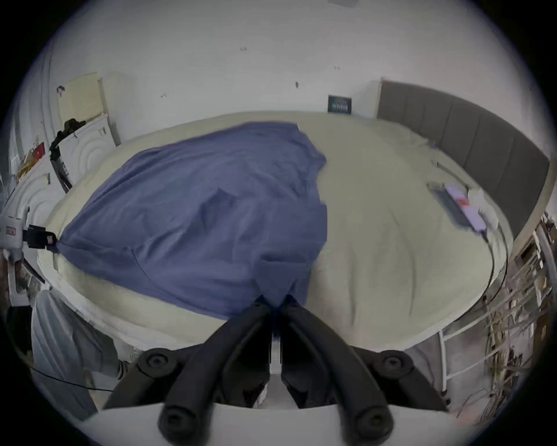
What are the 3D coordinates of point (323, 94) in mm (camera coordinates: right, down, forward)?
(305, -872, 872)

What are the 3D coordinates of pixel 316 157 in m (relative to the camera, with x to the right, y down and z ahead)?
(0.077, -0.134, 0.313)

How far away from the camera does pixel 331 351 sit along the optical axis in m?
0.05

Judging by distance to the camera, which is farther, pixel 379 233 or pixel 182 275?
pixel 379 233

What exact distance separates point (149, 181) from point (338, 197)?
37.2 centimetres

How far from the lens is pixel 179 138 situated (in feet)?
1.69

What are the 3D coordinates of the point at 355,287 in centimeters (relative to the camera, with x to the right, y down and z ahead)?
(7.9, 6.5, 14.9)

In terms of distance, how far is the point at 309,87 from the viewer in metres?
0.84

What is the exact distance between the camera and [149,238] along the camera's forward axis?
0.606 ft

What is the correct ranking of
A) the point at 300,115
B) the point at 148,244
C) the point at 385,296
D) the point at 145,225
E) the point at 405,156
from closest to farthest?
the point at 385,296
the point at 148,244
the point at 145,225
the point at 405,156
the point at 300,115

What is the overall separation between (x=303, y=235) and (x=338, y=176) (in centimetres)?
15.7

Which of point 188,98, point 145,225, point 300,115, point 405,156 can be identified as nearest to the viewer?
point 145,225

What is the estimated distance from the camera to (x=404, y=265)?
0.509ft

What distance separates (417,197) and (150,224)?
18.28 inches

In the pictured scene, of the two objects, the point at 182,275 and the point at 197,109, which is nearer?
the point at 182,275

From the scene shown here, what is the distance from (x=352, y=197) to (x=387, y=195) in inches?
2.85

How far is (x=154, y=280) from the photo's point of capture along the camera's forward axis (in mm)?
147

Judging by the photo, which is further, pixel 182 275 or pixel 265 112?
pixel 265 112

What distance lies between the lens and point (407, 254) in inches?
6.46

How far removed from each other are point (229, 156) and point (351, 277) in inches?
12.01

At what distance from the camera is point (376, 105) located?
0.86 m

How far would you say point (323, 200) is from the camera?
234mm

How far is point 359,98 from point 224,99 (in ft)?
3.11
